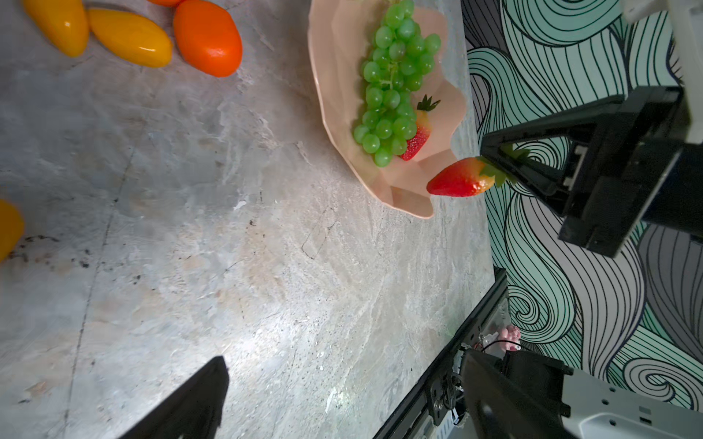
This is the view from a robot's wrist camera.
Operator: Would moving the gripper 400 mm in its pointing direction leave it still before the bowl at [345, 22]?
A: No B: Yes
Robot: A
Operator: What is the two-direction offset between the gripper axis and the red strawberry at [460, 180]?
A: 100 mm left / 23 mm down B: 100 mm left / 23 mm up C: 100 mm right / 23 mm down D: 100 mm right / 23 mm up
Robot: D
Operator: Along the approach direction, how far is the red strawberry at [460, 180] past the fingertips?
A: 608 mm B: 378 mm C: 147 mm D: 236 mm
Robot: C
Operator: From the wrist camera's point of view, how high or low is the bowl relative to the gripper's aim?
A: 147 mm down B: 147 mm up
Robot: B
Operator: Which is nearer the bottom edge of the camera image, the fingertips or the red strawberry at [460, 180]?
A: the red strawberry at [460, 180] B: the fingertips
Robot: B
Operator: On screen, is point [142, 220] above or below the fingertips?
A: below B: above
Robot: B
